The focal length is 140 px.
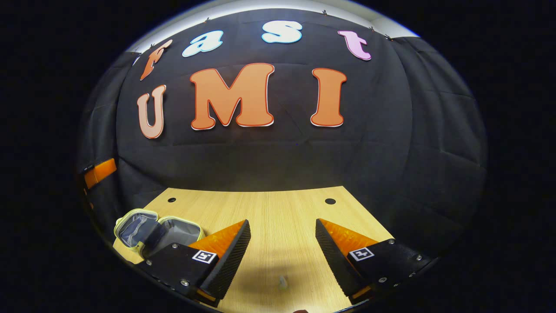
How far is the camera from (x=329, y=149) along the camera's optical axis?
59.9 centimetres

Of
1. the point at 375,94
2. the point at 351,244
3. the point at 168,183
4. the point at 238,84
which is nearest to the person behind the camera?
the point at 351,244

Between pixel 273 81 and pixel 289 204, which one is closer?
pixel 273 81

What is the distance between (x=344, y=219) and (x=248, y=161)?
1.610ft

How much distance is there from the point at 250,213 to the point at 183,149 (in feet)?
1.459

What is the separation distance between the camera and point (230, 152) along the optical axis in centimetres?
56.6

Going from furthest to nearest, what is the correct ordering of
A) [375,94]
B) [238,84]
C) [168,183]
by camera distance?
[168,183] > [375,94] > [238,84]

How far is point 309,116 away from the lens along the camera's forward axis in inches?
20.45

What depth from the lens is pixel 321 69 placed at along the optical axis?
426mm

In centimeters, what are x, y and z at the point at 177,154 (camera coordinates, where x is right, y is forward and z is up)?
(-49.0, 54.2, 3.2)

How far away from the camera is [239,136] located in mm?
534

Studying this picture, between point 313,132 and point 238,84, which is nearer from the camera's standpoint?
point 238,84

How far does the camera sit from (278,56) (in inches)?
15.36

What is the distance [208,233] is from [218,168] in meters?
0.331

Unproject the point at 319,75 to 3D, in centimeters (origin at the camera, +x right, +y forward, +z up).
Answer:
(16.4, 43.8, 38.3)

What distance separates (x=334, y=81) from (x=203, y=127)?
0.577 m

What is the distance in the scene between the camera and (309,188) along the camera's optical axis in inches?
27.61

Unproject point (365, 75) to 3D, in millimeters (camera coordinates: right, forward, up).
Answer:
(410, 436, 457)

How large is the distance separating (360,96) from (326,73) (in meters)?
0.198

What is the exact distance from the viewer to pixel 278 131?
0.539 m

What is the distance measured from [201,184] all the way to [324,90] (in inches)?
30.22

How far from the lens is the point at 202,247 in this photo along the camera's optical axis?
7.9cm

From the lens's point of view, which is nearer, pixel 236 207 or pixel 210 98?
pixel 210 98
